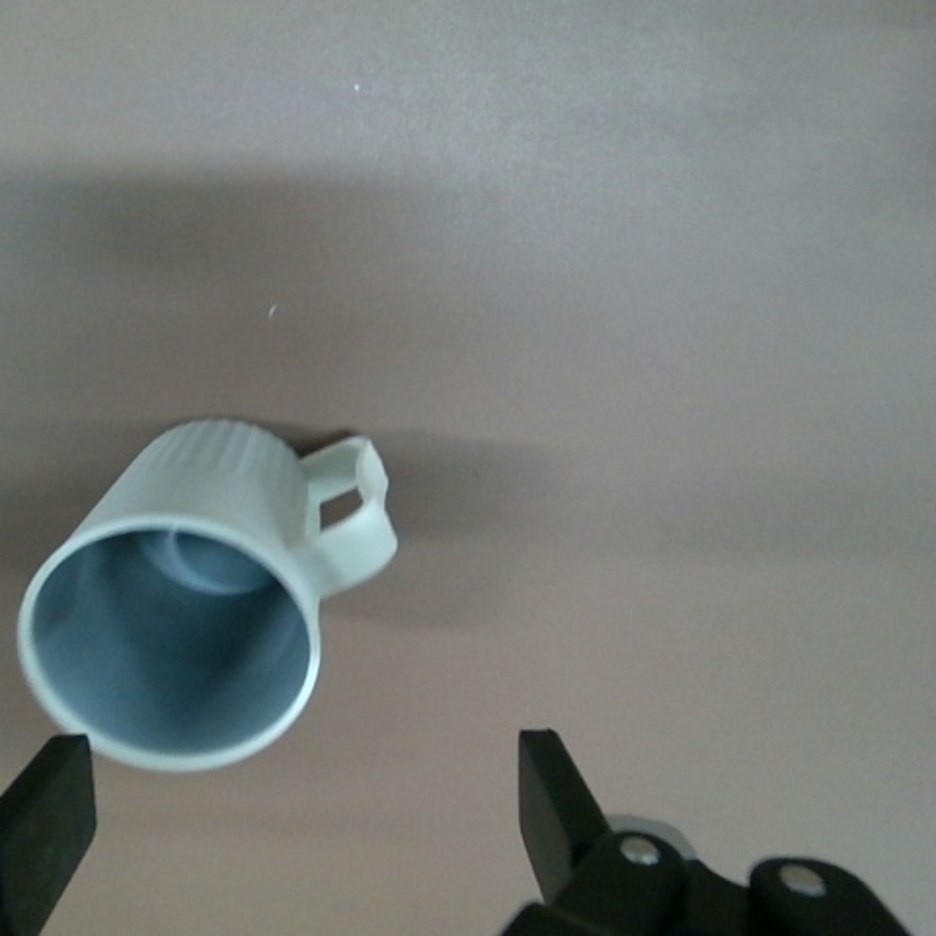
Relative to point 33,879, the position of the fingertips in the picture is higher.
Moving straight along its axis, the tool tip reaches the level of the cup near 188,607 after 13.2 cm.
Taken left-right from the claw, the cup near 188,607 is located 5.4 cm left.
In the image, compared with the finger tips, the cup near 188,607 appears higher.
